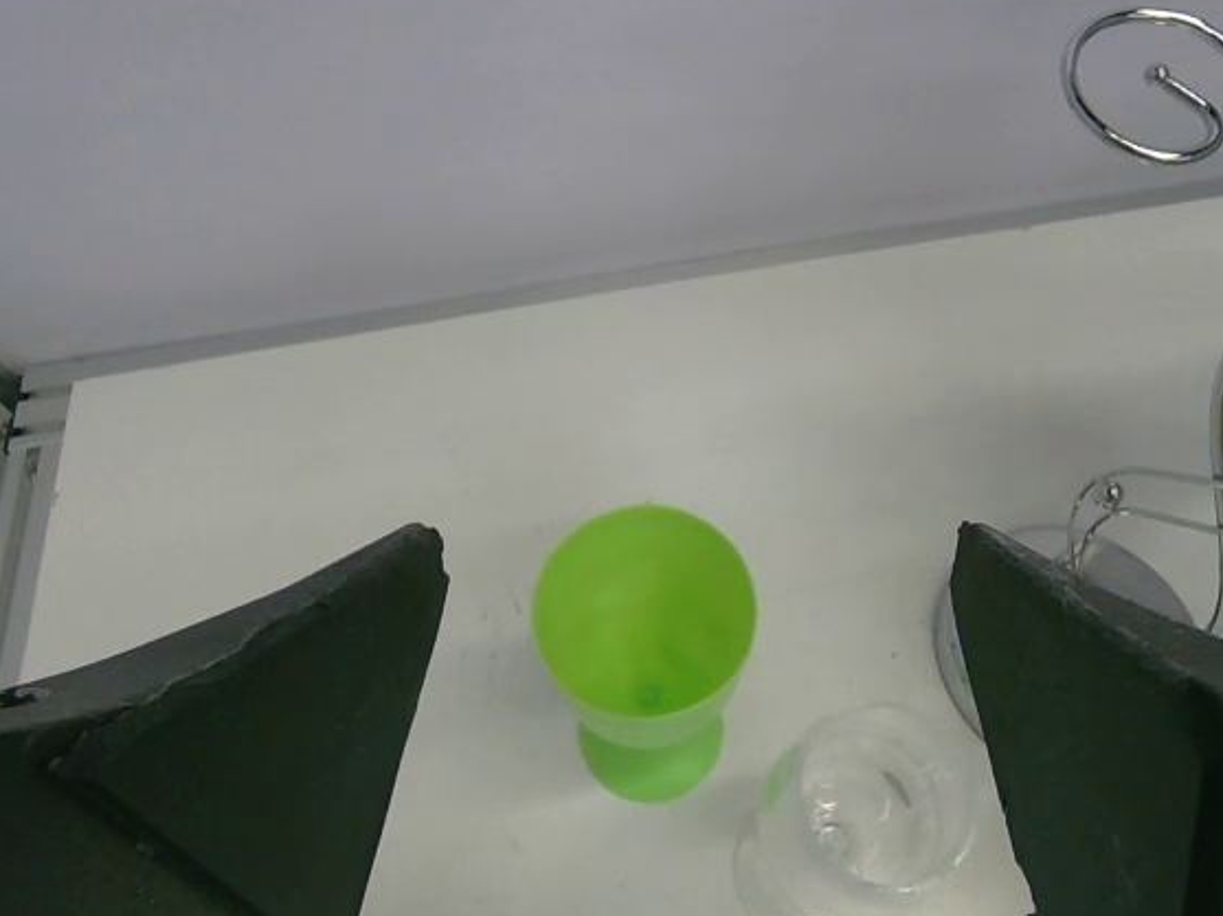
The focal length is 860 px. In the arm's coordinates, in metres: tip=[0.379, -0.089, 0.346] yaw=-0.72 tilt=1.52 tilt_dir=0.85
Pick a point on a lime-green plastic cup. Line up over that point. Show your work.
Lime-green plastic cup: at (642, 600)
Spot straight below the gripper: (669, 883)
Offset right in the image ≈ -0.017 m
Offset up in the image ≈ 0.095 m
Image right, in the arm's axes = (cos(yaw), sin(yaw)) = (cos(-0.72), sin(-0.72)) = (0.752, -0.659)
Image up, in the arm's axes = (-sin(yaw), cos(yaw)) = (0.659, 0.752)
Move = offset right × image right + offset up × image up = -0.017 × (0.752, -0.659) + 0.095 × (0.659, 0.752) = (0.050, 0.083) m
Target = tip + move = (0.379, -0.089) + (0.050, 0.083) = (0.429, -0.006) m
Length of the move = √(0.050² + 0.083²) = 0.097 m
Already lined up (within 0.02 m)? 0.097 ≥ 0.02, so no
